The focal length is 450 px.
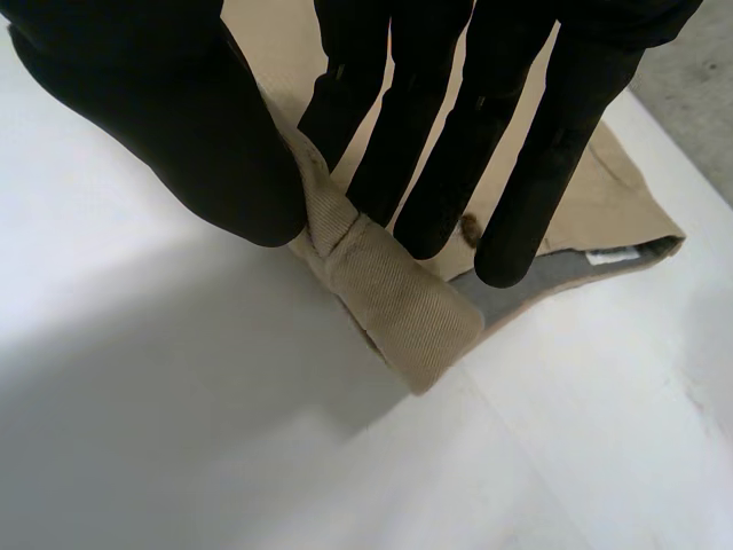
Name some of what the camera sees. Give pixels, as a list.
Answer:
- shorts (394,292)

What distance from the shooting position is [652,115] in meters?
0.591

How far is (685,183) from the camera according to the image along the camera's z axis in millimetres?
543

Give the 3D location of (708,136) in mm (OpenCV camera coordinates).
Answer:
(435, -169, 561)

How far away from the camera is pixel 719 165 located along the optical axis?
56.4 centimetres

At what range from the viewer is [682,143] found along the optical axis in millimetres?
580

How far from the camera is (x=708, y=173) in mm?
573

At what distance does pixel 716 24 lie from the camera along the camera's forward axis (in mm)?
519

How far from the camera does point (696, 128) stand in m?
0.566

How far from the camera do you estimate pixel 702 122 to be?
56.0cm
